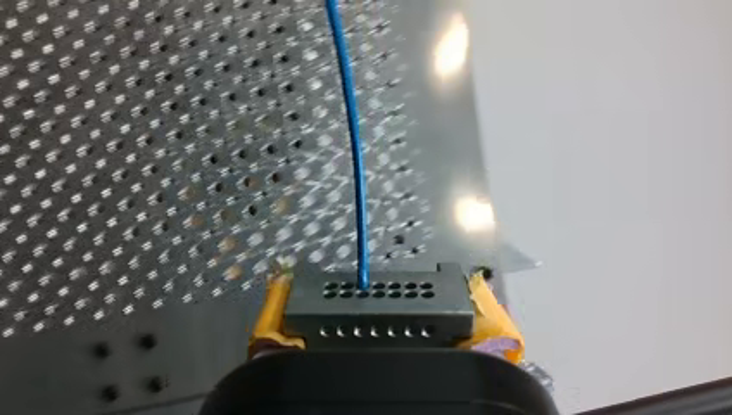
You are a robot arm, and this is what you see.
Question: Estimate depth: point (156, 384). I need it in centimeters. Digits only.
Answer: 36

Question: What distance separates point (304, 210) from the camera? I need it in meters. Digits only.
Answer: 0.37

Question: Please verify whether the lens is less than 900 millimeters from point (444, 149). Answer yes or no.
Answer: yes

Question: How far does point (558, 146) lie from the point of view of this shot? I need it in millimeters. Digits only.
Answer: 401

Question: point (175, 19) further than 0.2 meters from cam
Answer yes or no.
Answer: yes

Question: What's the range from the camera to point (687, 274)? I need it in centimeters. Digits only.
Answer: 42

